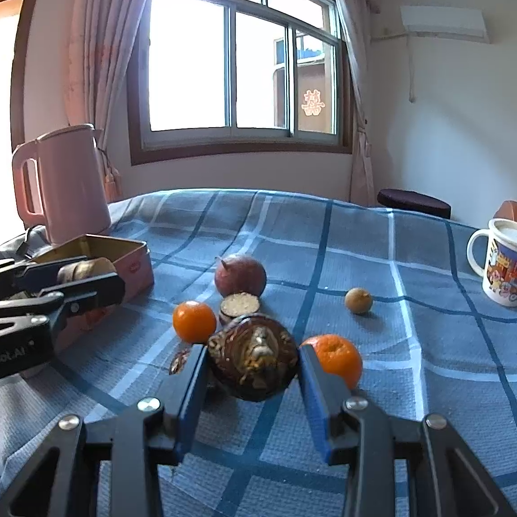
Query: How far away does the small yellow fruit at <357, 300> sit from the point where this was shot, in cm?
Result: 25.2 cm
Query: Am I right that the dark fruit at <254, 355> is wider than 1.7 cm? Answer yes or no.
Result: yes
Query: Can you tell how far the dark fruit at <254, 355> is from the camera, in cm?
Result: 10.6 cm
